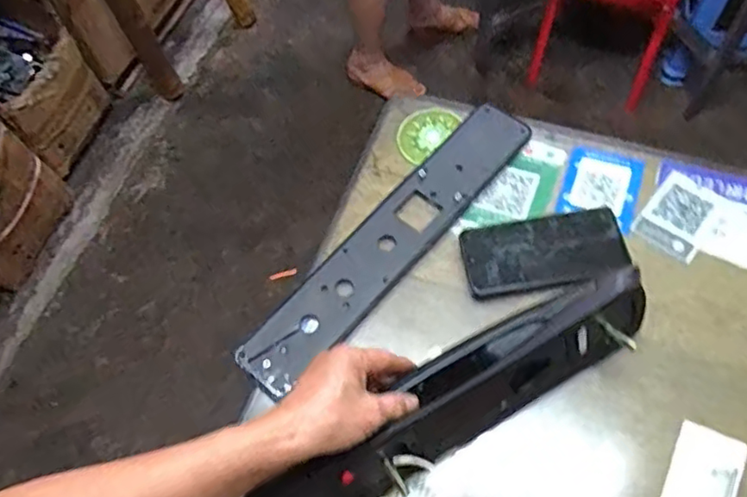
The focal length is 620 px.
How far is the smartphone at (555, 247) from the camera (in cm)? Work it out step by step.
Edge pixels: (464, 266), (623, 238)
Physical size across the view ≈ 16.3 cm
Apparent size = √((623 - 464)² + (266 - 238)²) = 161 px
Depth = focal length · physical size / apparent size = 620 · 16.3 / 161 = 62.8 cm
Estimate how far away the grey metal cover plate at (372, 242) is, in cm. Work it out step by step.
Edge pixels: (252, 380), (515, 118)
Physical size across the view ≈ 38.9 cm
Apparent size = √((515 - 252)² + (380 - 118)²) = 371 px
Depth = focal length · physical size / apparent size = 620 · 38.9 / 371 = 65.0 cm
